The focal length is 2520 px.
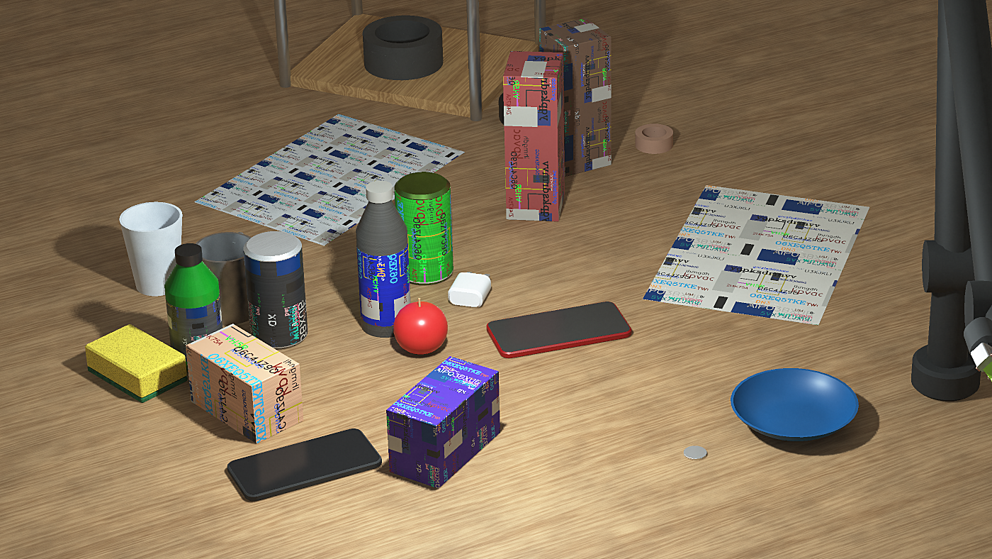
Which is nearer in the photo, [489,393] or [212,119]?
[489,393]

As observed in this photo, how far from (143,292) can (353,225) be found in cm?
28.9

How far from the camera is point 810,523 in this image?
2.567 metres

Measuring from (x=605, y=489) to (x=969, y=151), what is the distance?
0.513 m

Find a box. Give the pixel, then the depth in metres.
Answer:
[584, 92], 3.187 metres

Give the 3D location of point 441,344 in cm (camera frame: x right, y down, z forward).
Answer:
(-6.1, 7.4, 286.0)

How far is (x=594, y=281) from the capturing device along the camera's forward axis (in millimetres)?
3001

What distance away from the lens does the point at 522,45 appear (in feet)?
11.633

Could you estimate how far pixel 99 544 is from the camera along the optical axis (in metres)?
2.564

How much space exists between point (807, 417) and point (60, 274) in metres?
0.932

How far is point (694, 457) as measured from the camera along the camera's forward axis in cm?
267.0

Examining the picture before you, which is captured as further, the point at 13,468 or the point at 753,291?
the point at 753,291

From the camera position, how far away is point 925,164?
324.1 cm

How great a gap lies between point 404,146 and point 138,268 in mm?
483

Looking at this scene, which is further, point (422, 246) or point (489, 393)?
point (422, 246)

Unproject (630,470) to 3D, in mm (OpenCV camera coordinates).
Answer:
(142, 201, 2656)

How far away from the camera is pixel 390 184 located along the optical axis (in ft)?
9.319

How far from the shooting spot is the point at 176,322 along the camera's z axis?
9.238 ft
